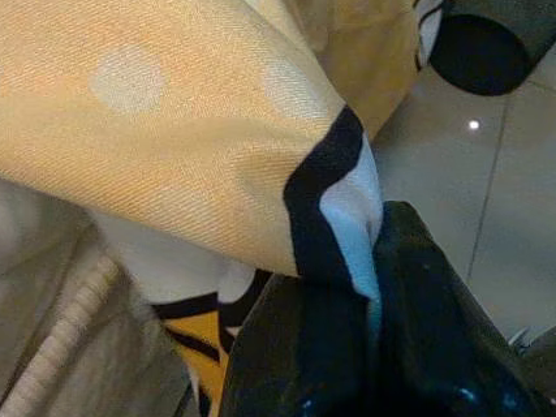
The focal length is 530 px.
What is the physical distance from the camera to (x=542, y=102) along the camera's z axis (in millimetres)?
944

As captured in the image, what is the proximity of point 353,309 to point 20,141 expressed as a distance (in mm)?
48

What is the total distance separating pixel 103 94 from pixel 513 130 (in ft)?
3.147

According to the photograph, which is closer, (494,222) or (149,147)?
(149,147)

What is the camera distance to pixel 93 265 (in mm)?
196

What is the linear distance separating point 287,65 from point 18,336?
0.150 m

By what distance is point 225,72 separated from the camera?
0.222 feet

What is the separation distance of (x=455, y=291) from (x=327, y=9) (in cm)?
27.9

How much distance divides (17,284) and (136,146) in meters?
0.124

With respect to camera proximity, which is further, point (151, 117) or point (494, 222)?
point (494, 222)

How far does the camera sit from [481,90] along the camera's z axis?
0.944m

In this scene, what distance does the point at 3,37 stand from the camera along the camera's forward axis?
0.231 ft

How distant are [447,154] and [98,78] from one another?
0.867m

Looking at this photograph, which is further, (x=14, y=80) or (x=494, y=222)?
(x=494, y=222)

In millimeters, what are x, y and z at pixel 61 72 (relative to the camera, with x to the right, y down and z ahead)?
(-28, -18, 70)

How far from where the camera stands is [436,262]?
6.8 cm

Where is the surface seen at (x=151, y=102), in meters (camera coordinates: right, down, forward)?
(-0.016, -0.014, 0.069)

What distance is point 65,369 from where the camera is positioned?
0.196m

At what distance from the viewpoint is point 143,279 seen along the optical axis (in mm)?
122

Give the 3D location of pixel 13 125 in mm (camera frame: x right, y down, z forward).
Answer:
(-34, -11, 70)

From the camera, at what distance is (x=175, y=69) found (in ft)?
0.225
